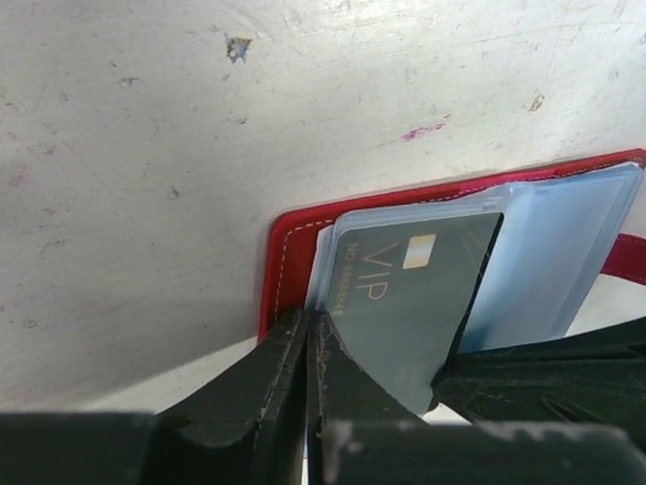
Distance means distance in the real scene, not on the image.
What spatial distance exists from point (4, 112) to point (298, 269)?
2.92 inches

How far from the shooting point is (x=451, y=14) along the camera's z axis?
0.391ft

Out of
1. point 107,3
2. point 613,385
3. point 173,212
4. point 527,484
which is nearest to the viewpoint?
point 527,484

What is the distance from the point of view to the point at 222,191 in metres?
0.12

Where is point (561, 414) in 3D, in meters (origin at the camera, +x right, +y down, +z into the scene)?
(0.078, 0.056, 0.172)

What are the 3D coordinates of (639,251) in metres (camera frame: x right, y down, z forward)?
(0.134, 0.004, 0.223)

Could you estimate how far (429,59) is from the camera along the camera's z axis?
124 mm

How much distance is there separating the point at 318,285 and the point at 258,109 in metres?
0.05

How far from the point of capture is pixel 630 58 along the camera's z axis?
6.45 inches

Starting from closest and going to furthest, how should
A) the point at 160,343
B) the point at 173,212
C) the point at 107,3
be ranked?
the point at 107,3 → the point at 173,212 → the point at 160,343

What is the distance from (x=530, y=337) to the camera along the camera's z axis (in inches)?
8.73

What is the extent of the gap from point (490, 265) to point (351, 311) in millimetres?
54

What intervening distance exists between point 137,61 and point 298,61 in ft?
0.10

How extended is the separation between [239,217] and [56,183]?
0.04 m

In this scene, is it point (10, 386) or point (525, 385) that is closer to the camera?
point (10, 386)

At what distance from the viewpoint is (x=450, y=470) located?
0.03 metres

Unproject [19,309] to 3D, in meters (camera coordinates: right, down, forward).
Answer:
(-0.061, 0.013, 0.106)

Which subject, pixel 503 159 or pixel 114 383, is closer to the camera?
pixel 114 383

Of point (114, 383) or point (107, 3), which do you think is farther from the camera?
point (114, 383)

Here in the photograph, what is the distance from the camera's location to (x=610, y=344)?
0.17 m

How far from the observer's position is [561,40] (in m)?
0.14

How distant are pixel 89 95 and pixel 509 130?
0.11m

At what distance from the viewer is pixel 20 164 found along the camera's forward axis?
90 mm
